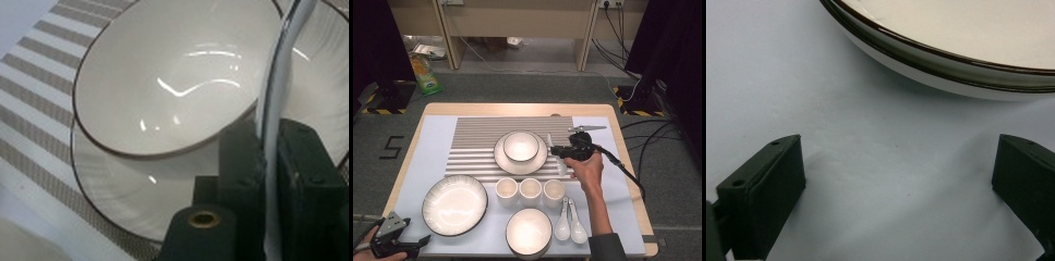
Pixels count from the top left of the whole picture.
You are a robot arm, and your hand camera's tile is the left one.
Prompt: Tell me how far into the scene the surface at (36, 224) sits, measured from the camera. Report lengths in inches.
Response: 10.9 in

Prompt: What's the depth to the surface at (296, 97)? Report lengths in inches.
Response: 9.5 in

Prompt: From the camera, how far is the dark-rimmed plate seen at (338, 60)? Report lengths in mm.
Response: 227 mm

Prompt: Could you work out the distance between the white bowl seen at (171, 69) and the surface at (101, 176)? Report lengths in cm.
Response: 8.0 cm

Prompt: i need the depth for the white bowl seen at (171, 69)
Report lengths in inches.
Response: 10.2 in

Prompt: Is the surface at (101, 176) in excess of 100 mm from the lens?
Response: yep

